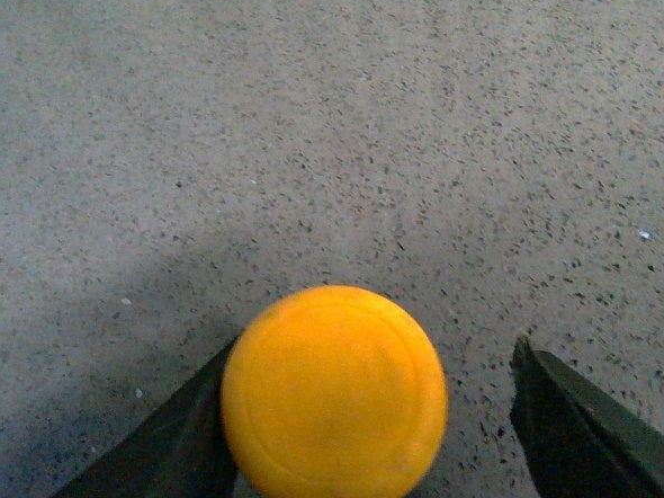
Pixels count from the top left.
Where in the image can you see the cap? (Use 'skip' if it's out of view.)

(x=333, y=397)

